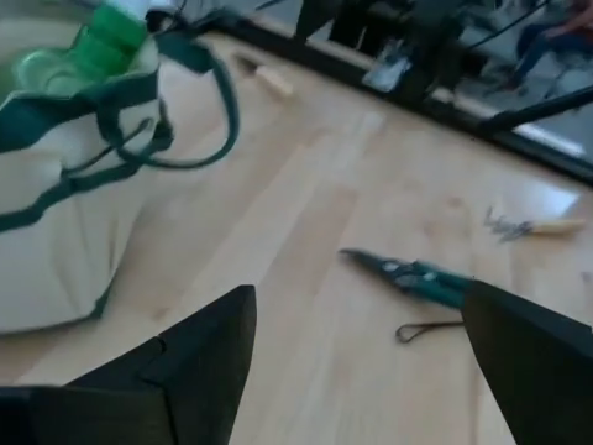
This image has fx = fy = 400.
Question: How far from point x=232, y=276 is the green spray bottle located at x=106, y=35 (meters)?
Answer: Measured in 3D, the distance from the green spray bottle located at x=106, y=35 to point x=232, y=276 is 0.191 m.

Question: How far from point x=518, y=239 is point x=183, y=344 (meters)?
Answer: Measured in 3D, the distance from point x=183, y=344 to point x=518, y=239 is 0.497 m.

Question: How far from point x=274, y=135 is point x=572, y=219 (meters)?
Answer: Measured in 3D, the distance from point x=572, y=219 to point x=274, y=135 is 0.435 m.

